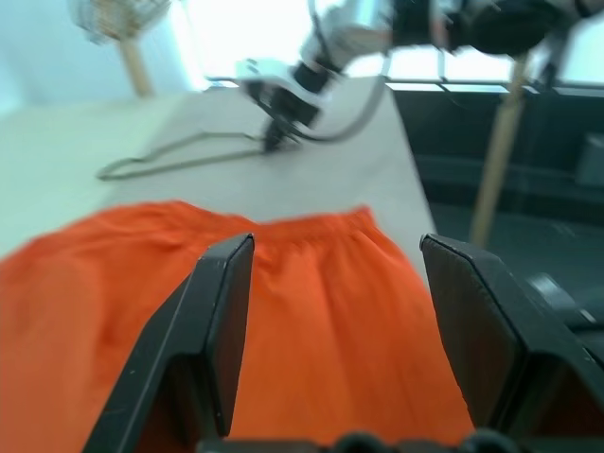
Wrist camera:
[request] Answer this for the image: point x=250, y=91 closer to the camera than point x=349, y=248?
(A) No
(B) Yes
[reply] A
[request] distance from camera to point x=31, y=306?
(A) 63 cm
(B) 32 cm
(C) 16 cm
(D) 8 cm
[reply] B
[request] How far does the camera sit from point x=330, y=398?
(A) 11 cm
(B) 22 cm
[reply] B
[request] What is the distance between the camera and point x=87, y=399?
(A) 15 cm
(B) 42 cm
(C) 9 cm
(D) 25 cm
[reply] D
